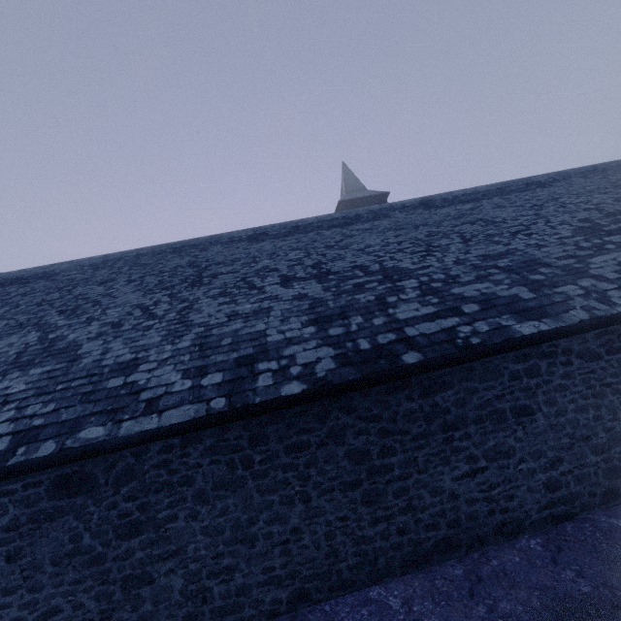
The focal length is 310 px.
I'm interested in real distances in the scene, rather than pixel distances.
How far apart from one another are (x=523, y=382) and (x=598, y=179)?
1271 centimetres

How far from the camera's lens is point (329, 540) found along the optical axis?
457 cm

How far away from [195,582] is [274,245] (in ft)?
29.2

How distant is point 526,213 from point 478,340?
7709 millimetres

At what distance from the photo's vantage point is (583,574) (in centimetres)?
384

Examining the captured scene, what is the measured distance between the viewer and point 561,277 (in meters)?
6.72

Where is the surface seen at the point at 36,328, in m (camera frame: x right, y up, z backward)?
(-6.62, -0.43, -7.50)

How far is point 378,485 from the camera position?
4.77 metres

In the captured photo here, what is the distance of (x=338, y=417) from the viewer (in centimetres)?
493

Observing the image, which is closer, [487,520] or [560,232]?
[487,520]

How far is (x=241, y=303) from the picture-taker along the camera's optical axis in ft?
24.1

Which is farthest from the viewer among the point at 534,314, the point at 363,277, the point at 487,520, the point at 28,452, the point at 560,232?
the point at 560,232

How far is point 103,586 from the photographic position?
168 inches

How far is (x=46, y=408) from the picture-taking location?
5.21m

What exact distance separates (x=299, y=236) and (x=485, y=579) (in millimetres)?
10089

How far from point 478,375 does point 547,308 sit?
2.06m

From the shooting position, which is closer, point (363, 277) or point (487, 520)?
point (487, 520)

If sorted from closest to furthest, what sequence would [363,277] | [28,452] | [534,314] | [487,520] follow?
[28,452] → [487,520] → [534,314] → [363,277]

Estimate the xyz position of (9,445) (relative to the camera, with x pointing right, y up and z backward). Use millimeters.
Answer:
(-4488, -2016, -4625)

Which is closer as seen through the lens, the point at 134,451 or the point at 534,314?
the point at 134,451

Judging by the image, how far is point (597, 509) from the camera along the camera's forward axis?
4922mm

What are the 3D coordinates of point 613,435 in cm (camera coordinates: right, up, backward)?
(506, -208, -518)

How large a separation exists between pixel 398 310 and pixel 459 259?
3036 millimetres
